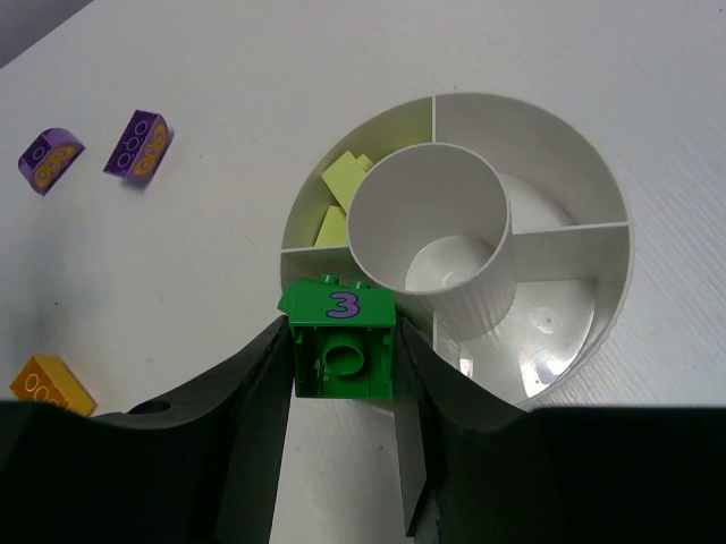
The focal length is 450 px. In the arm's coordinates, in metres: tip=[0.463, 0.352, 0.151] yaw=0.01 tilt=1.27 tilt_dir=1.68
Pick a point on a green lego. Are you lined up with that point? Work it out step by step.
Green lego: at (342, 325)
Spot straight below the gripper: (344, 327)
Error right in the picture ≈ 0.004 m
Error up in the picture ≈ -0.003 m
Picture right, in the arm's axes = (cos(yaw), sin(yaw)) = (cos(0.01), sin(0.01)) = (1.000, 0.010)
Picture up, in the arm's axes = (-sin(yaw), cos(yaw)) = (-0.010, 1.000)
Move = error right * picture right + error up * picture up = 0.004 * (1.000, 0.010) + (-0.003) * (-0.010, 1.000) = (0.004, -0.003) m
Target = tip + move = (0.463, 0.352) + (0.004, -0.003) = (0.467, 0.349) m
Length of the move = sqrt(0.004^2 + (-0.003)^2) = 0.005 m
Lined up (within 0.02 m)? 0.005 < 0.02, so yes
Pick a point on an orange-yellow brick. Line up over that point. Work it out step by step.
Orange-yellow brick: at (43, 379)
Spot straight below the gripper: (344, 327)
Error right in the picture ≈ -0.282 m
Error up in the picture ≈ 0.006 m, after correcting for the viewing angle (in raw pixels, the point is below the landing spot)
Picture right, in the arm's axes = (cos(yaw), sin(yaw)) = (cos(0.01), sin(0.01)) = (1.000, 0.010)
Picture up, in the arm's axes = (-sin(yaw), cos(yaw)) = (-0.010, 1.000)
Move = error right * picture right + error up * picture up = -0.282 * (1.000, 0.010) + 0.006 * (-0.010, 1.000) = (-0.282, 0.003) m
Target = tip + move = (0.463, 0.352) + (-0.282, 0.003) = (0.181, 0.355) m
Length of the move = sqrt((-0.282)^2 + 0.003^2) = 0.282 m
Lined up before the move (within 0.02 m)? 0.282 >= 0.02, so no
